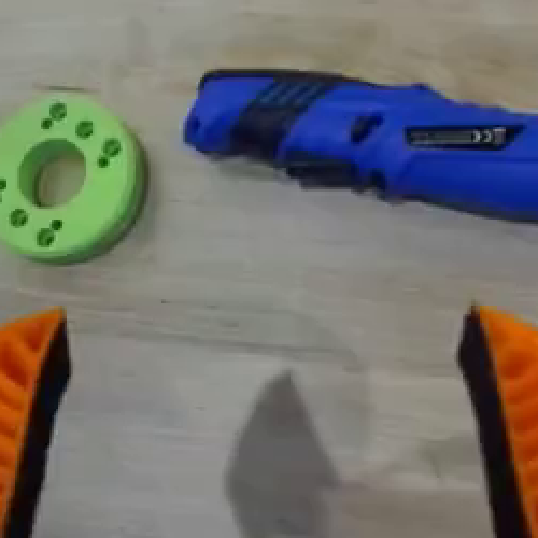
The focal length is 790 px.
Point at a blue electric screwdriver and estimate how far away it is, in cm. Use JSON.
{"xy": [399, 143], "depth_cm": 35.6}
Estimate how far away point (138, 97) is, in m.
0.43
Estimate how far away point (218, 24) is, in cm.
43.3
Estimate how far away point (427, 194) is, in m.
0.37
